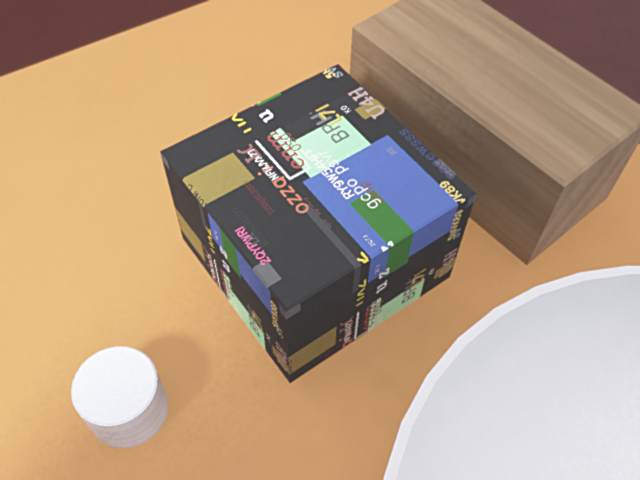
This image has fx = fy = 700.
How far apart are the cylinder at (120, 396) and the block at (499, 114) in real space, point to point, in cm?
16 cm

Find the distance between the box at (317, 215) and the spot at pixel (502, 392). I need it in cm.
8 cm

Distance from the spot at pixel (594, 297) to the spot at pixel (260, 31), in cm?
22 cm

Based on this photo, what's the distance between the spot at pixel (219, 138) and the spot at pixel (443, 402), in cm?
12 cm

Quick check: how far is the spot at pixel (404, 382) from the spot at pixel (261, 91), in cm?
16 cm

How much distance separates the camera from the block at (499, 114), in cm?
26 cm

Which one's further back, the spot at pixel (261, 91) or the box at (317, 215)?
the spot at pixel (261, 91)

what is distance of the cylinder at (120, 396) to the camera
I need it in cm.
22 cm

